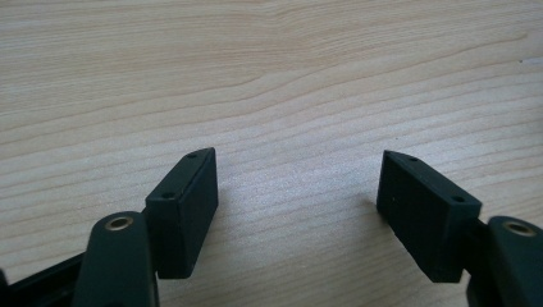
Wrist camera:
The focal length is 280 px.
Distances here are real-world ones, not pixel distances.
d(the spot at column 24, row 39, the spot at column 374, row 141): 19.5 cm.
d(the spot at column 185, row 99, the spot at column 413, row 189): 10.7 cm.
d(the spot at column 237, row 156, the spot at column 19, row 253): 8.7 cm.
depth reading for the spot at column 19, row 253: 10.0 cm.
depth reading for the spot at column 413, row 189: 7.6 cm.
